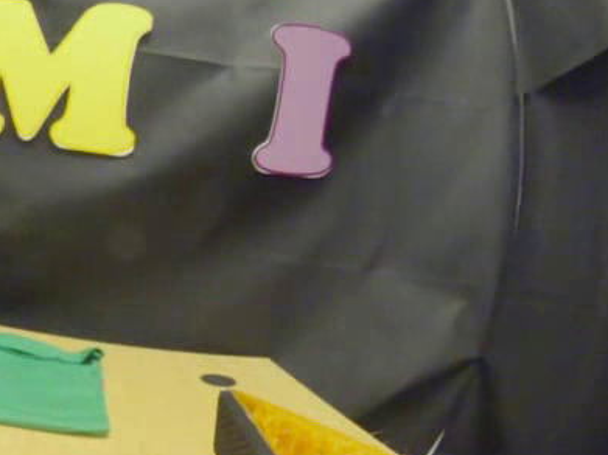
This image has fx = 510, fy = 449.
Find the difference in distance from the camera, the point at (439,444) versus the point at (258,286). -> 8.9 cm
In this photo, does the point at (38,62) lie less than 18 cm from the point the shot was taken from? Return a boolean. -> false
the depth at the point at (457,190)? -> 59.3 cm
